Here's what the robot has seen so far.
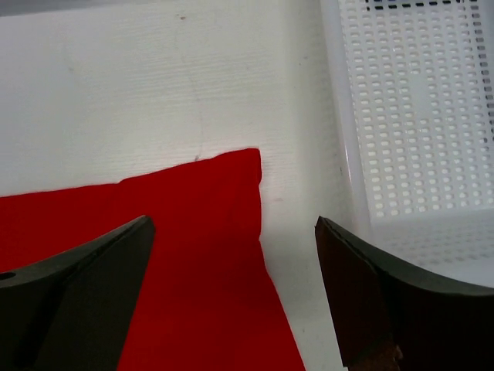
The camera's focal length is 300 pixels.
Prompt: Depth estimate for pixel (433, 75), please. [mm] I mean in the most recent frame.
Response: Approx. 333 mm

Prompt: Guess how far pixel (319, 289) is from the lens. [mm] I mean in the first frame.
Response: Approx. 317 mm

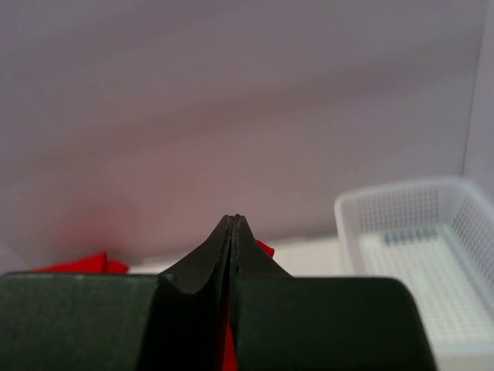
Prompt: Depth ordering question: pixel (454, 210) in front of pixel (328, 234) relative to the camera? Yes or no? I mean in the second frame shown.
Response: Yes

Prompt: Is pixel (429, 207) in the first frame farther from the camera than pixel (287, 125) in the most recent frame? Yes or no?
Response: No

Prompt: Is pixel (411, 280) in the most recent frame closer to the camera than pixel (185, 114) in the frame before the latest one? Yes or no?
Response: No

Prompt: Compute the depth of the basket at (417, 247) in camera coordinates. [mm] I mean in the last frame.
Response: Approx. 623 mm

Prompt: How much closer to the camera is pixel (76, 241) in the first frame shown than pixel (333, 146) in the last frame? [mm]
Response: 304 mm

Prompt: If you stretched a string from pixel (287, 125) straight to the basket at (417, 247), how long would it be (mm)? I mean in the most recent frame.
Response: Approx. 370 mm

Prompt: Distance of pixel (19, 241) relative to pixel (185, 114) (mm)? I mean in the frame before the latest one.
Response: Approx. 211 mm

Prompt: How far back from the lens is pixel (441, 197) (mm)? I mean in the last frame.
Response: Approx. 625 mm

